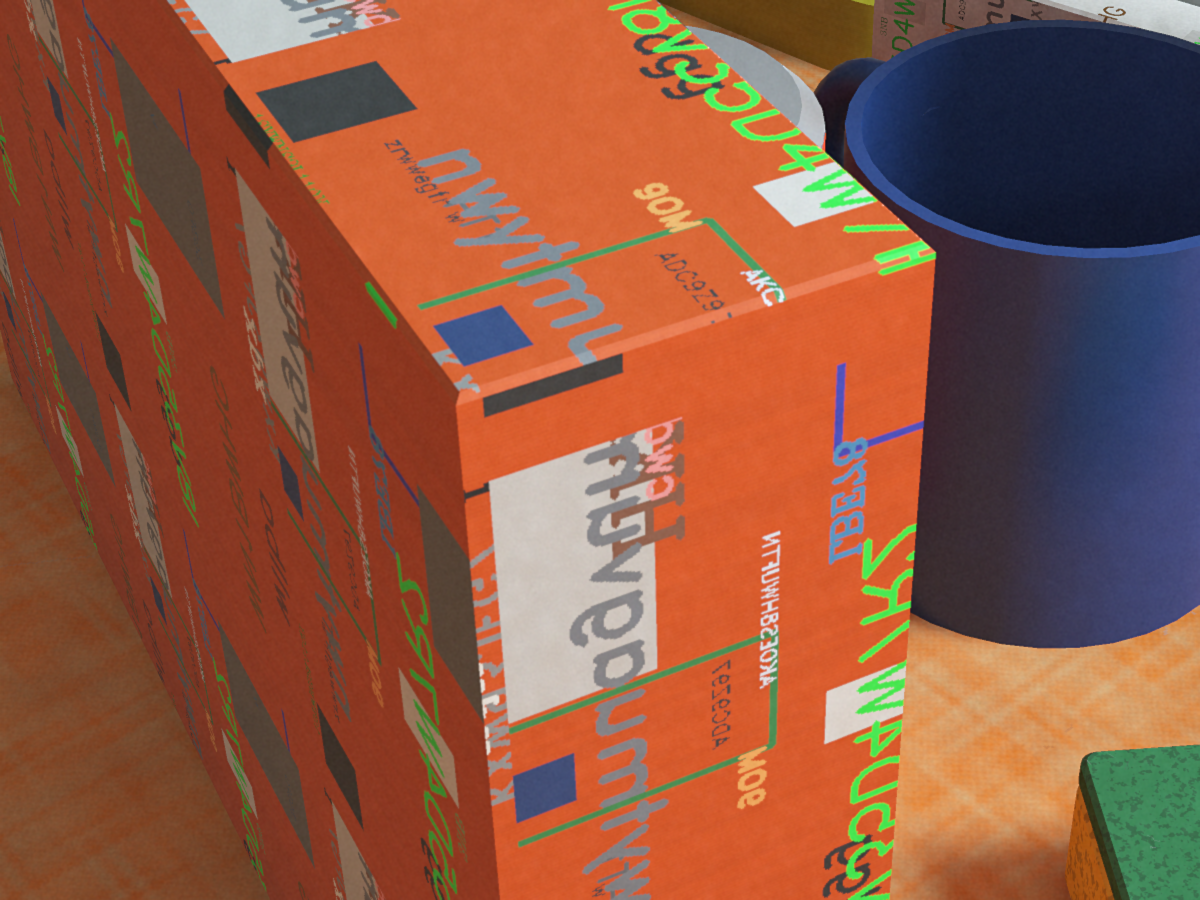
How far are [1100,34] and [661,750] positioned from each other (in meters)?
0.26

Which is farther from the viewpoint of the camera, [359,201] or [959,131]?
[959,131]

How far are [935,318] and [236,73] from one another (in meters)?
0.20

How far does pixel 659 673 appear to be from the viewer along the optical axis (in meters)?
0.25

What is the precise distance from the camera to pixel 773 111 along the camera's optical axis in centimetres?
25.0

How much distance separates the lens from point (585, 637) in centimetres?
23.9

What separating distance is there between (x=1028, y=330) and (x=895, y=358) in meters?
0.19

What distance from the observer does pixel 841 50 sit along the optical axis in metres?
0.64

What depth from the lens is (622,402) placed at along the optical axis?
8.75 inches

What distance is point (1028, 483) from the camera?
0.44 m

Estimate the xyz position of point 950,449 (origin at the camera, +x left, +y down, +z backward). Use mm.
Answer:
(-67, 0, -441)

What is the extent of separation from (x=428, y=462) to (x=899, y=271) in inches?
1.98

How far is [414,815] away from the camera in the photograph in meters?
0.28

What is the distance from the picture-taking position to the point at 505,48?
0.863 ft

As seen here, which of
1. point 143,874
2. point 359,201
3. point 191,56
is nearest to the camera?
point 359,201

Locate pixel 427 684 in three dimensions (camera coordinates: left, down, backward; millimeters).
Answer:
(19, 26, -257)

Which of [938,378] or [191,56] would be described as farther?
[938,378]

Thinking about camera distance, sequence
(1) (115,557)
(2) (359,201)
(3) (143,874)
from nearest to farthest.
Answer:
(2) (359,201), (3) (143,874), (1) (115,557)

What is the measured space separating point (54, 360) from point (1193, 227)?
9.24 inches

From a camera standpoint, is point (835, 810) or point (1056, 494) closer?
point (835, 810)

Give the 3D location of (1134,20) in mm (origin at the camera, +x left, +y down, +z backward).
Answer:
(-117, -94, -508)

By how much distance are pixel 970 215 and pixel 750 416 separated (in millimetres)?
276

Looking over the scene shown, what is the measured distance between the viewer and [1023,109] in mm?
481
